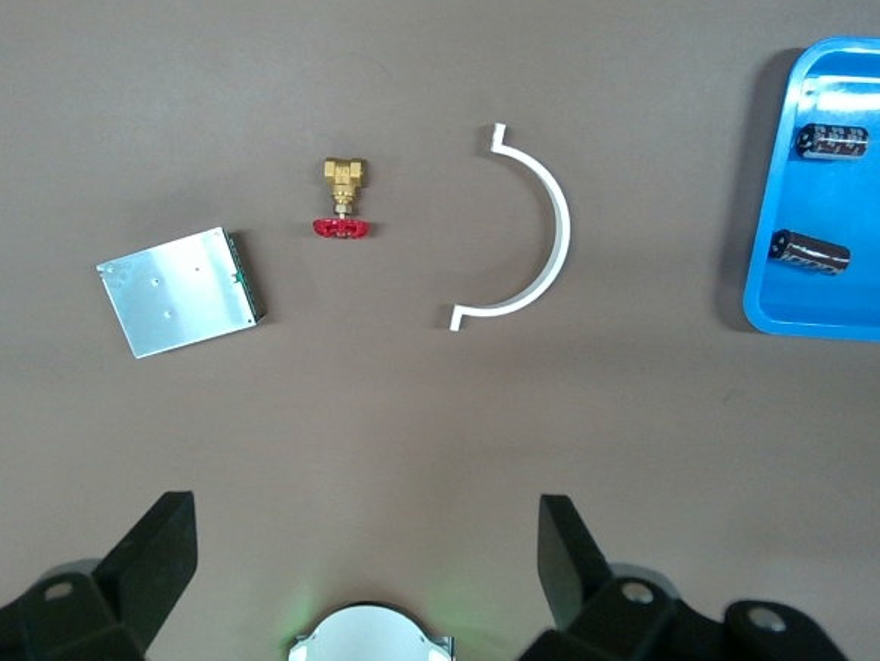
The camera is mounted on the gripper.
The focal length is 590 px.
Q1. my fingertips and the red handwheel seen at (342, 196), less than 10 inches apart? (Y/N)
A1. N

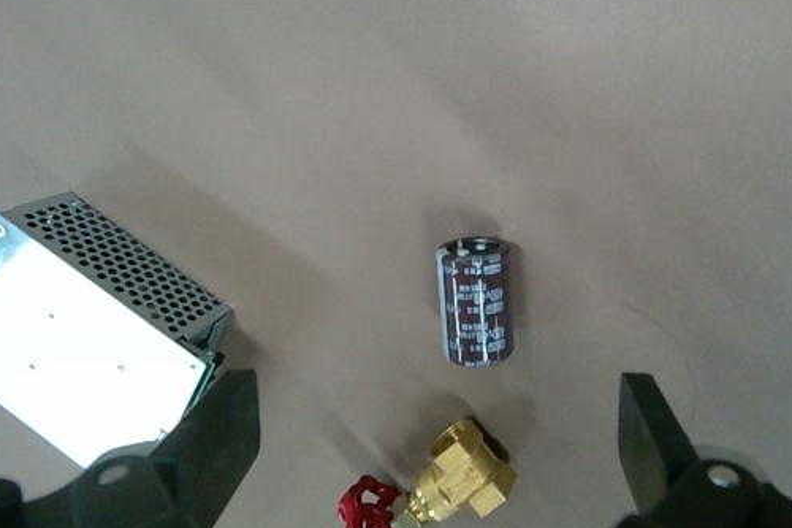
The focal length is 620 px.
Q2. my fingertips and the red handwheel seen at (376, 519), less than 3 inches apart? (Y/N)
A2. N

